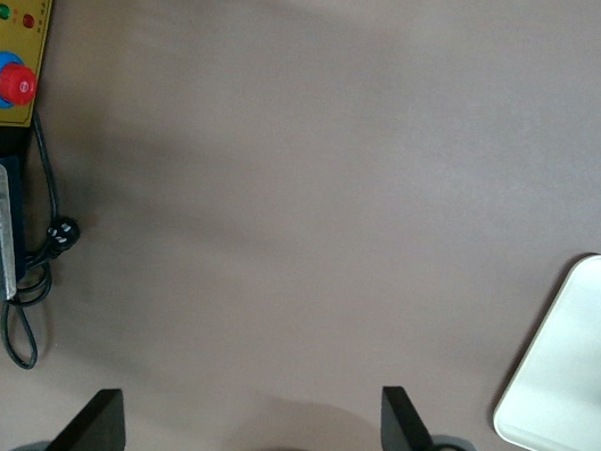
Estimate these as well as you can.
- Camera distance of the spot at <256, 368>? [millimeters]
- Approx. 550 millimeters
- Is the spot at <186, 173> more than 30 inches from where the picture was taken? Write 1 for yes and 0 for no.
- 0
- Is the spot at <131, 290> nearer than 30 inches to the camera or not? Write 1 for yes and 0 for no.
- 1
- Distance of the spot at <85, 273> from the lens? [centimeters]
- Approx. 54.8 centimeters
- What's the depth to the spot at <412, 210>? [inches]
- Approx. 19.8 inches
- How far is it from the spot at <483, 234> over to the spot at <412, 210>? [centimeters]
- Approx. 8.6 centimeters
